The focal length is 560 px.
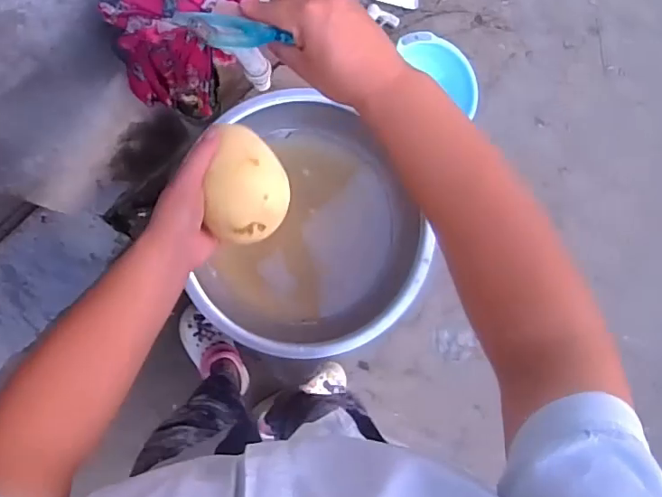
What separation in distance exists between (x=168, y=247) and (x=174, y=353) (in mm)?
922

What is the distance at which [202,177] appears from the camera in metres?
0.469

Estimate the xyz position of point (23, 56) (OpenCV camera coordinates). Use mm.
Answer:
(-275, -175, 427)

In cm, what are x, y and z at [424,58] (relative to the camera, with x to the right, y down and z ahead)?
(24.4, -45.3, 129.6)

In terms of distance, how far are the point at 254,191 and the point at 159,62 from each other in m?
0.159

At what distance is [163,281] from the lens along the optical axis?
0.431 meters

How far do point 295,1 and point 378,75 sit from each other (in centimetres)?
7.9

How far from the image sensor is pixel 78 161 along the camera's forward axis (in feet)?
2.541

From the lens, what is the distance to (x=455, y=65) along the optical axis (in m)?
1.315

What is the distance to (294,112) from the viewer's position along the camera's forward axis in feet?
2.796

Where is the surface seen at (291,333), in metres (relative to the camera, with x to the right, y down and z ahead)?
(-0.061, 0.138, 0.893)

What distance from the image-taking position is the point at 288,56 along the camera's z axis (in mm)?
386

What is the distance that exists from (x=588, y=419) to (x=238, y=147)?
1.183ft

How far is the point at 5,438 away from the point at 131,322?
0.132 meters

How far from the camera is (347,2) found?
35.9cm

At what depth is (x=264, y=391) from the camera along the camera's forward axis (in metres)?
1.349

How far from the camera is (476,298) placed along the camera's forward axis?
1.086 ft
